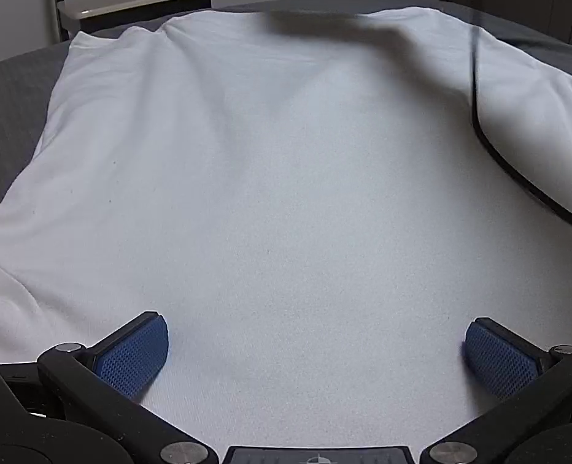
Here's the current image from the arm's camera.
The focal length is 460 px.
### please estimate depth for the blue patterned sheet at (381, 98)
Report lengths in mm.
I can't see the blue patterned sheet here.

### Where in the image do you see the white T-shirt, and how far from the camera (in mm)?
(307, 168), 221 mm

### quick check: the spot at (78, 168) or the spot at (502, 448) closer to cam?
the spot at (502, 448)

